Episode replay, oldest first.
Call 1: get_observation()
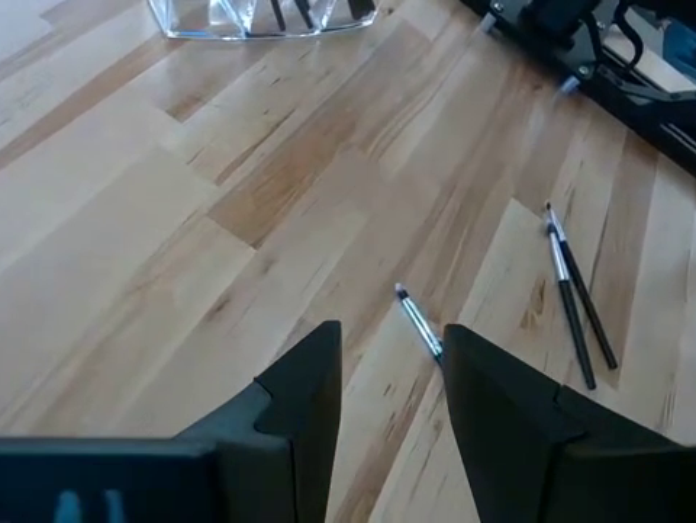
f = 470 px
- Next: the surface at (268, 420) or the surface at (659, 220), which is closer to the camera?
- The surface at (268, 420)
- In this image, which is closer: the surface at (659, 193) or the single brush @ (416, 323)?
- The single brush @ (416, 323)
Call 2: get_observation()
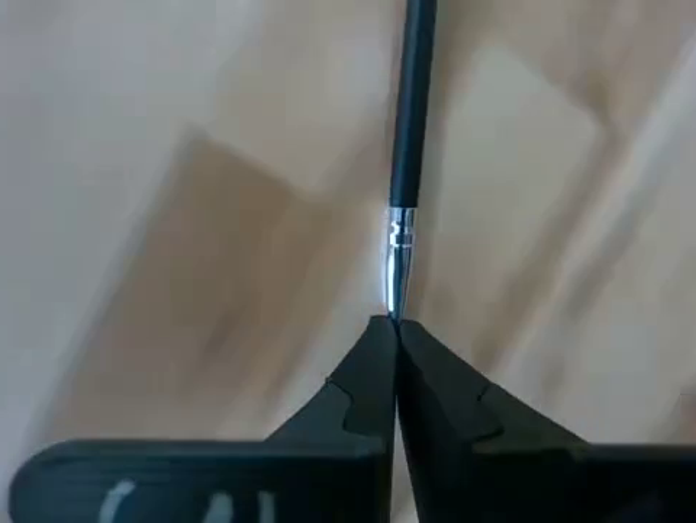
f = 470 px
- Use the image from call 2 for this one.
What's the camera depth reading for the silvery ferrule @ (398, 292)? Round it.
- 8 centimeters
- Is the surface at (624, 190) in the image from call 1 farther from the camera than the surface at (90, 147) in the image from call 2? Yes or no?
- Yes
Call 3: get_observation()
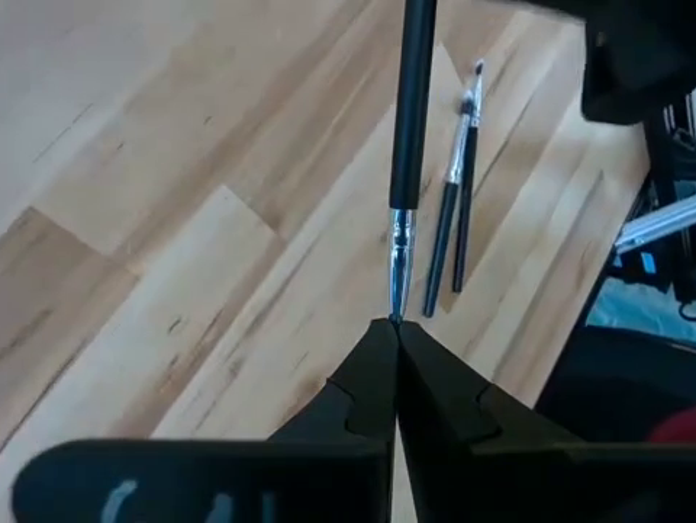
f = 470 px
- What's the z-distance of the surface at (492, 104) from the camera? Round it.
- 30 centimeters
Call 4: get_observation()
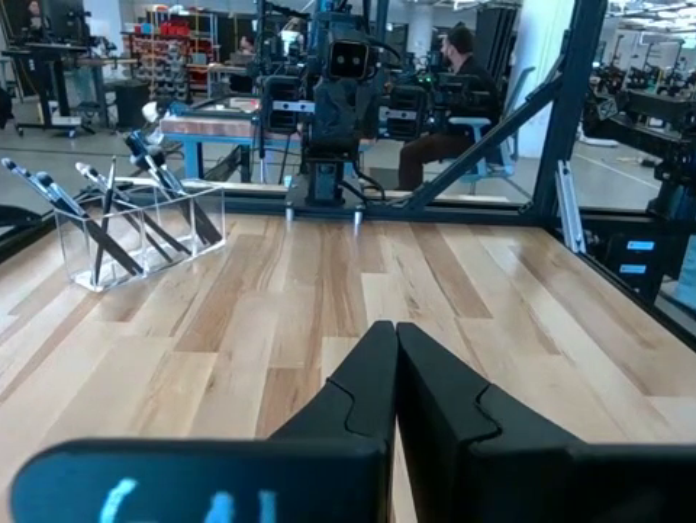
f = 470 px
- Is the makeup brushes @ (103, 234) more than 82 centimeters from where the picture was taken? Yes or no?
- No
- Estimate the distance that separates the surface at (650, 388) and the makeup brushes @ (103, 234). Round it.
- 54 centimeters
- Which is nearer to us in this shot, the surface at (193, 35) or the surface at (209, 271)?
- The surface at (209, 271)
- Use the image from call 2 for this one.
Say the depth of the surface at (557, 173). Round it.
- 8 centimeters
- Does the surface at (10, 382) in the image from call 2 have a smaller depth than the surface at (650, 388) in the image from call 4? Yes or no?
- Yes
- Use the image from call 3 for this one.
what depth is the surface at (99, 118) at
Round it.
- 16 centimeters
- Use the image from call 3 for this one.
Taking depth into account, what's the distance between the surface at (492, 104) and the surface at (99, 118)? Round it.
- 23 centimeters
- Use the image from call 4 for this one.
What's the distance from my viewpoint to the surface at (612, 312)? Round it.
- 51 centimeters
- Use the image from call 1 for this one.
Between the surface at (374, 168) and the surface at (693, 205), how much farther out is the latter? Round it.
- 13 centimeters
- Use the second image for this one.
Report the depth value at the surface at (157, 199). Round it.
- 7 centimeters
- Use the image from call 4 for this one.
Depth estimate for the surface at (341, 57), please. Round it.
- 55 centimeters
